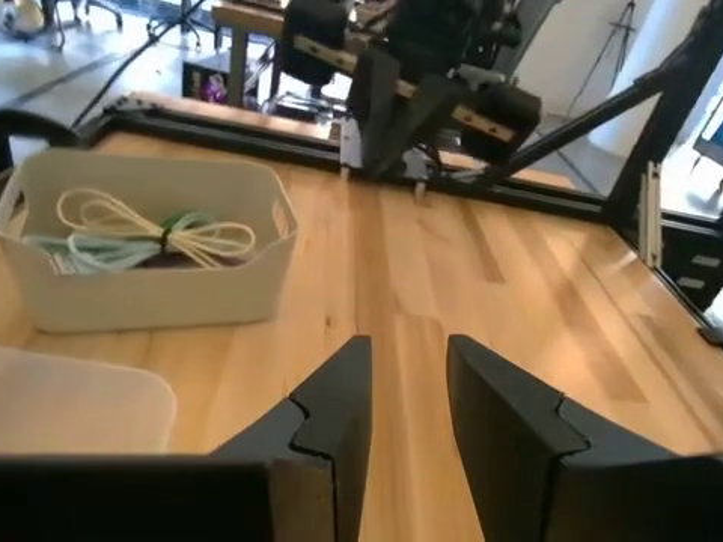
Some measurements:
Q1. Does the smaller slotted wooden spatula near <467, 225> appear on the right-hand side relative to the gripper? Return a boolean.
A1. Not visible

Q2. Give the pixel coordinates of the white bin.
A2. <140, 240>

